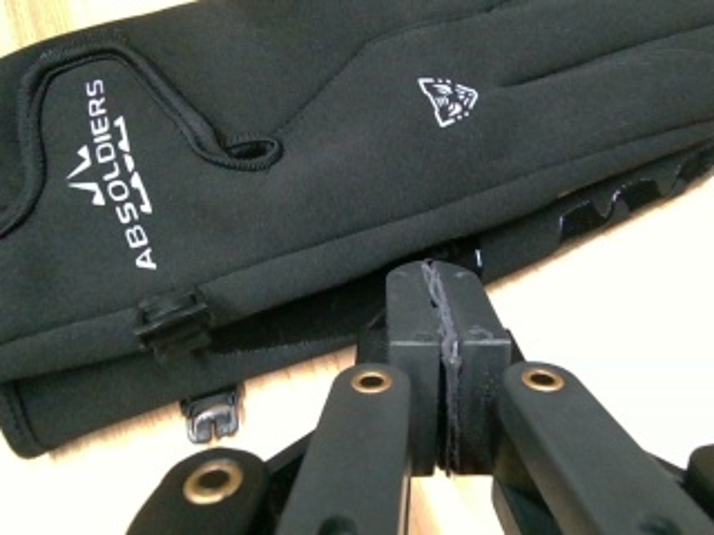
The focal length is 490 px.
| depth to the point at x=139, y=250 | 12.8cm |
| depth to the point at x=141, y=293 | 12.6cm |
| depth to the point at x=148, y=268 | 12.7cm |
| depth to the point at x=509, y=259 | 14.3cm |
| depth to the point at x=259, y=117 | 14.5cm |
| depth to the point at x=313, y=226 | 13.0cm |
